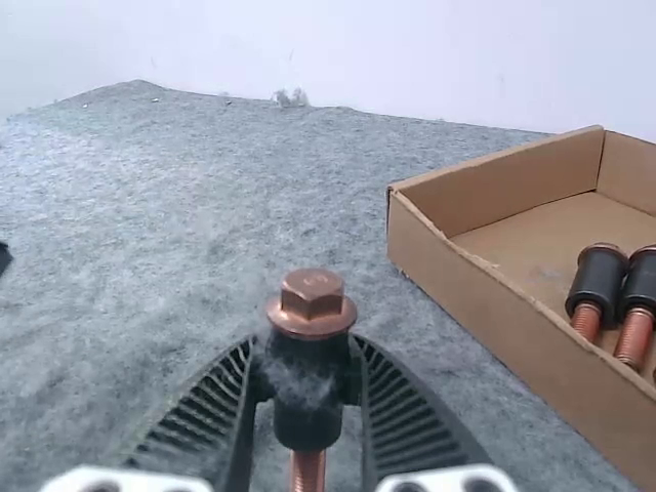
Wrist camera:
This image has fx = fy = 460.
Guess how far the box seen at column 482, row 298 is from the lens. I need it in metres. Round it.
Around 0.18 metres.
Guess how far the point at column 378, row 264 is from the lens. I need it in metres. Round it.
Around 0.24 metres.
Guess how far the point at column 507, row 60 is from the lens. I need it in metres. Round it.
Around 0.37 metres.
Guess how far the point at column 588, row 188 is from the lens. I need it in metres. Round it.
Around 0.28 metres.
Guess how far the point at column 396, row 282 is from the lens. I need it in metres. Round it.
Around 0.23 metres.
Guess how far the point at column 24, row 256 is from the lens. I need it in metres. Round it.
Around 0.27 metres.
